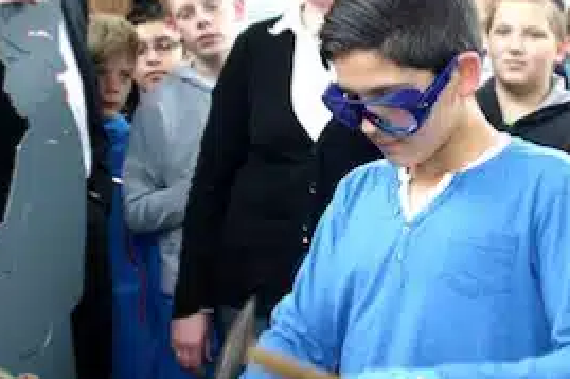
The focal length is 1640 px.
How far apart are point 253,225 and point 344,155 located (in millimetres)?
375

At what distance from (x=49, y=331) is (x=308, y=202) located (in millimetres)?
636

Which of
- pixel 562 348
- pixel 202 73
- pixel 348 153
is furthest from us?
pixel 202 73

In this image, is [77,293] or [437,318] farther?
[77,293]

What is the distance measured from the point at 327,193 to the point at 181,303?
612 millimetres

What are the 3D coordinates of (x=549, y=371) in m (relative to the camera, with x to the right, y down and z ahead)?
(0.36, 0.25, 2.20)

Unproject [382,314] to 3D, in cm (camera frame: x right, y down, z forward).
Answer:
(14, 19, 242)

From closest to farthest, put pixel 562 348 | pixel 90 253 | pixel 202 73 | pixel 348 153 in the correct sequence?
pixel 562 348, pixel 348 153, pixel 90 253, pixel 202 73

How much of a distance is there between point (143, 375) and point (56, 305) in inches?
52.6

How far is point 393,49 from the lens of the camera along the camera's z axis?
236cm

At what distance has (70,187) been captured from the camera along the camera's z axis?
3623 millimetres

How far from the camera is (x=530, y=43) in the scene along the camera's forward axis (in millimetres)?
4166

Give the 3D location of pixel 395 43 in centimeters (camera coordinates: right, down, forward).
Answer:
(16, -21, 236)

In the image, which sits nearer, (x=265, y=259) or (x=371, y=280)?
(x=371, y=280)

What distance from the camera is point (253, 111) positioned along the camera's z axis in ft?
12.4

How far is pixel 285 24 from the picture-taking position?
3799 mm

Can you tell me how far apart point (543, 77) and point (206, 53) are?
1.22 meters

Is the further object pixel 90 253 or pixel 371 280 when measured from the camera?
pixel 90 253

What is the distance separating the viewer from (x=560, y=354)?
7.30 ft

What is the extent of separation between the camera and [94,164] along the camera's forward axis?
13.4 feet

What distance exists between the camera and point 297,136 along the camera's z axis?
371cm

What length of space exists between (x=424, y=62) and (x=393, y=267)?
31 cm

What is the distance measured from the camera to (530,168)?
7.83 ft
